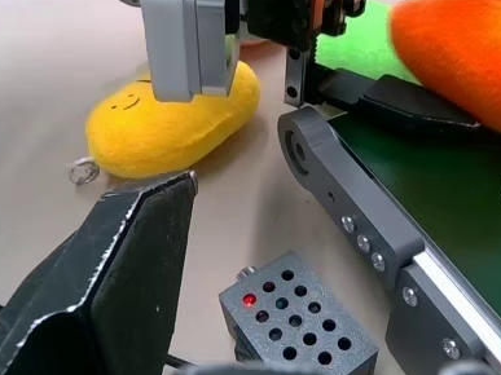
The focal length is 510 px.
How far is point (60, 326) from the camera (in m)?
0.057
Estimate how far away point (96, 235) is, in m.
0.067
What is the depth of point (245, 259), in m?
0.260
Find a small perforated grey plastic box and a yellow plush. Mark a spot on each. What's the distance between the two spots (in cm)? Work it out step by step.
Small perforated grey plastic box: at (286, 318), depth ~ 21.0 cm
Yellow plush: at (139, 136), depth ~ 26.6 cm
Offset in the image plane ~ 11.2 cm
Depth offset = 26.6 - 21.0 = 5.6 cm
Distance = sqrt(offset in the image plane**2 + depth offset**2) = sqrt(11.2**2 + 5.6**2) = 12.5 cm
